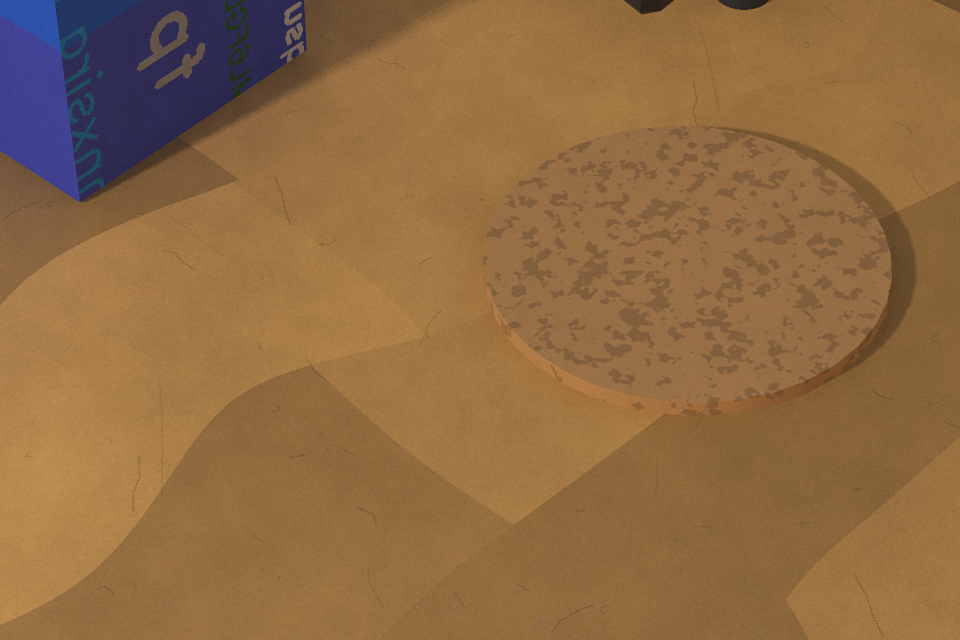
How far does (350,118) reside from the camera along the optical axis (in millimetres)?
714

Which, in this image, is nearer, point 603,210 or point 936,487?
point 936,487

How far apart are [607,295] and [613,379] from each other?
0.085 feet

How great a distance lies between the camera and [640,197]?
2.256ft

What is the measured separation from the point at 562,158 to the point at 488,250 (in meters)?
0.035

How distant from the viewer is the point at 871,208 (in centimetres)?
69.1

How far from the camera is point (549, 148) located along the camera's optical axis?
70.6cm

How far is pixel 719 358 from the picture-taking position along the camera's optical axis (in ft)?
2.134

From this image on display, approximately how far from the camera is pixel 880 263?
672 millimetres

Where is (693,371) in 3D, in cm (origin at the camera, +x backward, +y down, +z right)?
(-64.8, 1.1, 4.5)

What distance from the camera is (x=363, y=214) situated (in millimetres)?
690

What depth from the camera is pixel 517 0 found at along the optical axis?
29.39 inches

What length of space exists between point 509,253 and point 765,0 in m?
0.113

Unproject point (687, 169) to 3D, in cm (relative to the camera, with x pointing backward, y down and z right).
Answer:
(-69.5, -3.4, 4.7)

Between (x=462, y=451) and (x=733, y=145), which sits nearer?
(x=462, y=451)

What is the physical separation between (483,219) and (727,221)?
0.055 meters

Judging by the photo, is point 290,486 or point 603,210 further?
point 603,210
